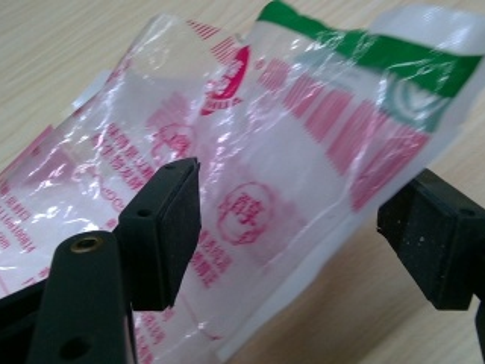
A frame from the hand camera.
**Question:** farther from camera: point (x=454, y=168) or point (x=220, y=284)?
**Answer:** Between point (x=220, y=284) and point (x=454, y=168), the one that lies farther from the camera is point (x=454, y=168).

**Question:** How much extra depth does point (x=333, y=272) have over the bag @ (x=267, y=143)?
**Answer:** Along the depth axis, point (x=333, y=272) lies beyond the bag @ (x=267, y=143) by 0.8 inches.

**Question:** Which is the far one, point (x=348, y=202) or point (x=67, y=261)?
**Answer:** From the camera's viewpoint, the farther of point (x=348, y=202) and point (x=67, y=261) is point (x=348, y=202).

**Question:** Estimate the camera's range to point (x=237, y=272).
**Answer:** Seen from the camera, point (x=237, y=272) lies at a depth of 3.7 inches.

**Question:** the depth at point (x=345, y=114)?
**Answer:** The distance between the lens and point (x=345, y=114) is 3.6 inches.

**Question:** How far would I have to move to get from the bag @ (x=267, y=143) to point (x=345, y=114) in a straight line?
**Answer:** From the bag @ (x=267, y=143) to point (x=345, y=114) it is 1.0 inches.

